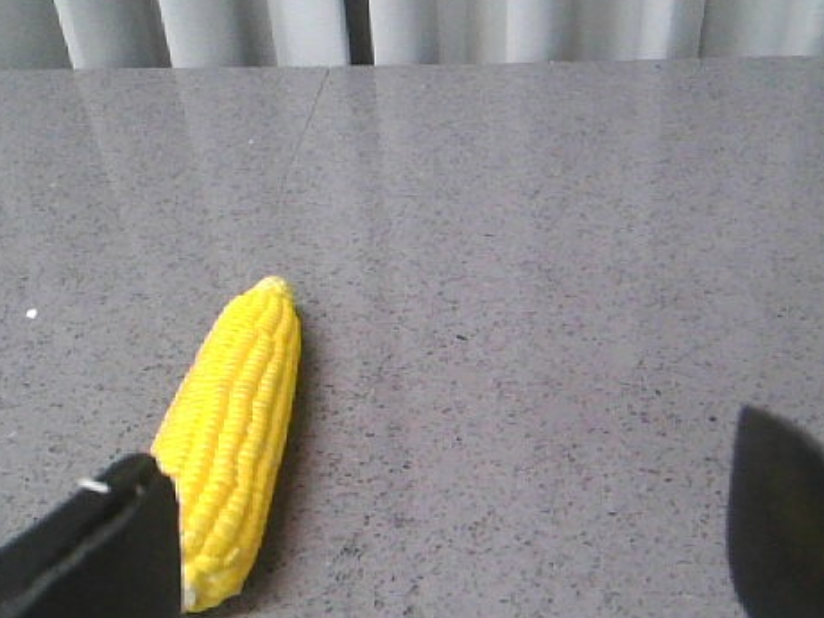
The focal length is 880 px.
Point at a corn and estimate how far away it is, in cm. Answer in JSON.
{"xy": [219, 443], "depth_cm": 32.9}
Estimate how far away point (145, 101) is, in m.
0.701
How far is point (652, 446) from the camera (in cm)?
38.2
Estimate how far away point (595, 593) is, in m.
0.324
